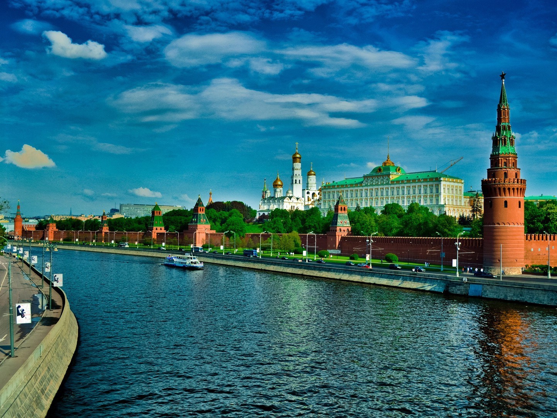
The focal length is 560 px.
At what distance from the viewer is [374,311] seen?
152 feet

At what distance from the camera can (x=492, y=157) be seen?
67.5m

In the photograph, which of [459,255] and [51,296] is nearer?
[51,296]

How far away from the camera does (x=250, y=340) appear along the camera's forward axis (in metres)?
35.4

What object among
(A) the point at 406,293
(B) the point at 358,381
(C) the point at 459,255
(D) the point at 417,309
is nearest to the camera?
(B) the point at 358,381

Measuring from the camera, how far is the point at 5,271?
2893 inches

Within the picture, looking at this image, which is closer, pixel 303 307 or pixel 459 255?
pixel 303 307

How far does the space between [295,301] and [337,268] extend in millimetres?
21808

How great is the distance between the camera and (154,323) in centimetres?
4087

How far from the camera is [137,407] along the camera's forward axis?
2348cm

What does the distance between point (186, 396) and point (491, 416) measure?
13053 millimetres

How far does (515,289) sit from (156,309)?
32633mm

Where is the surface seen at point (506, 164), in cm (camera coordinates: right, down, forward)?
(2750, -539, 6623)

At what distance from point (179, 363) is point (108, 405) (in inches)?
260

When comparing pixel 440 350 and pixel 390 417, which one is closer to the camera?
pixel 390 417

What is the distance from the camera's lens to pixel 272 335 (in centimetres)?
3693

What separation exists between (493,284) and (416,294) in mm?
7825

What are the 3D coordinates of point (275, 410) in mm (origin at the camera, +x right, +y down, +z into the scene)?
(-112, 8423, 23355)

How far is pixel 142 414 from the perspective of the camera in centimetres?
2276

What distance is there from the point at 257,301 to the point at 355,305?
9.30 meters

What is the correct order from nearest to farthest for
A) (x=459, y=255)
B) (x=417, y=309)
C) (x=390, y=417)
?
(x=390, y=417) < (x=417, y=309) < (x=459, y=255)

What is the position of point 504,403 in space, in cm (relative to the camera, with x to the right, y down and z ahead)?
(999, 856, 2419)

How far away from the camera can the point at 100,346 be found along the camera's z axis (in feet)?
110
